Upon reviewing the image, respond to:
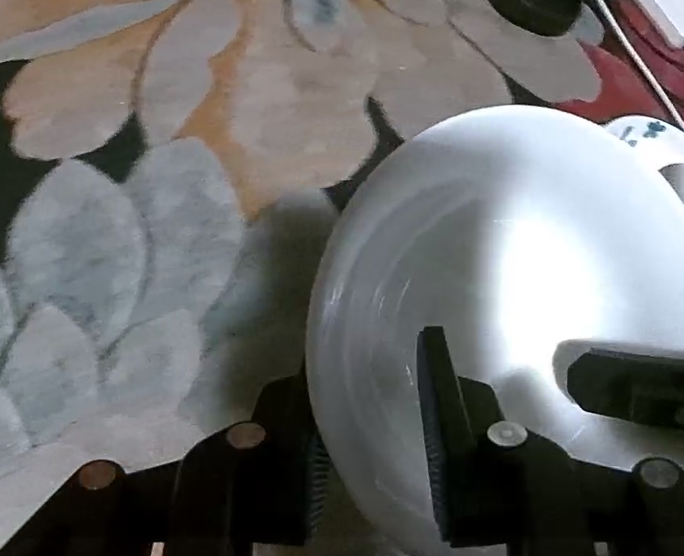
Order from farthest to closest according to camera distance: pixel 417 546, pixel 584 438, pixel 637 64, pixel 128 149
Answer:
pixel 637 64 > pixel 128 149 > pixel 584 438 > pixel 417 546

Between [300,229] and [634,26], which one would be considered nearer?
[300,229]

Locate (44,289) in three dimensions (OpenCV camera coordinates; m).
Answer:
(-0.157, 0.010, 0.230)

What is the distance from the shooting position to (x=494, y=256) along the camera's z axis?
5.38 inches

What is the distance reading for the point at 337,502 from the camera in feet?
0.79

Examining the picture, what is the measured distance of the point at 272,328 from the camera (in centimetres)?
25.6

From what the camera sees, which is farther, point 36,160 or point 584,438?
point 36,160

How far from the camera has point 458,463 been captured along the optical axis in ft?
0.26

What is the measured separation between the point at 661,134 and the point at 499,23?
0.16 meters

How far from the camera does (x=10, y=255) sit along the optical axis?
0.23 m

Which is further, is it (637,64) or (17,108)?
(637,64)

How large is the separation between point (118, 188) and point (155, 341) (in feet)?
0.28

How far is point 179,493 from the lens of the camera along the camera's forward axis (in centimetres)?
6.9

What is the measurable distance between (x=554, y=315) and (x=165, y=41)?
0.901 ft

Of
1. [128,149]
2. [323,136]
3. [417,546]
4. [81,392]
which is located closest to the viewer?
[417,546]

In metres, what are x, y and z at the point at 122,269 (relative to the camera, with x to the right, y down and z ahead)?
(-0.115, -0.002, 0.243)

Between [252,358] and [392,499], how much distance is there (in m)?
0.16

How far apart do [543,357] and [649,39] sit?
0.46 m

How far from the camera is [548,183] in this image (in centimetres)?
12.4

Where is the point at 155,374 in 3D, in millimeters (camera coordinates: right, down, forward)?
(-94, 50, 237)

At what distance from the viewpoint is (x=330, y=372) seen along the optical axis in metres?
0.10

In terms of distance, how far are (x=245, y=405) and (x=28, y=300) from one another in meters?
0.13

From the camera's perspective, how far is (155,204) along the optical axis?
0.26 m
